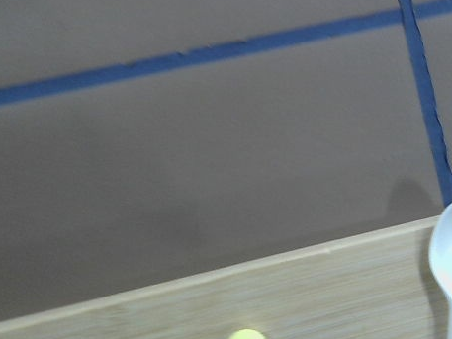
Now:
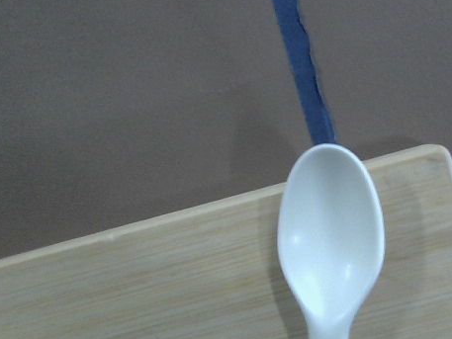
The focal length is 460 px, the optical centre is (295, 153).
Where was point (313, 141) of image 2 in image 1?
[442, 193]
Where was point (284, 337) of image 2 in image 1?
[431, 316]
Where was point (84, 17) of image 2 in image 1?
[301, 106]
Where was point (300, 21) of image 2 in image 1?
[437, 117]
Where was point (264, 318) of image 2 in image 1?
[419, 304]
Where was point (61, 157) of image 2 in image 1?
[281, 197]
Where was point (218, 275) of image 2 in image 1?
[392, 276]
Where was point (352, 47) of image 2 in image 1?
out of view
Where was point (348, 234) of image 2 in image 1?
out of view
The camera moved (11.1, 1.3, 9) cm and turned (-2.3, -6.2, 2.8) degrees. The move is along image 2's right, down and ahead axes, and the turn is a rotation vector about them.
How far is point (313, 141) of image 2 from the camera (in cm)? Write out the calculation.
Match in image 1: (442, 193)
Lens distortion: small
With the camera's turn undone = (442, 193) rotated by (2.3, 6.2, -2.8) degrees = (500, 167)
Shift in x = 500 - 313 = 187 px
Pixels from centre = 500 - 295 = 205 px
Depth = (focal length · move right - pixels from centre · move ahead) / shift = (460 · 11.1 - 205 · 9) / 187 = (5106 - 1845) / 187 = 3261 / 187 = 17.4 cm
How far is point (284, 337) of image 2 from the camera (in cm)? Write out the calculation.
Match in image 1: (431, 316)
Lens distortion: small
With the camera's turn undone = (431, 316) rotated by (2.3, 6.2, -2.8) degrees = (493, 293)
Shift in x = 493 - 284 = 209 px
Pixels from centre = 493 - 295 = 198 px
Depth = (focal length · move right - pixels from centre · move ahead) / shift = (460 · 11.1 - 198 · 9) / 209 = (5106 - 1782) / 209 = 3324 / 209 = 15.9 cm
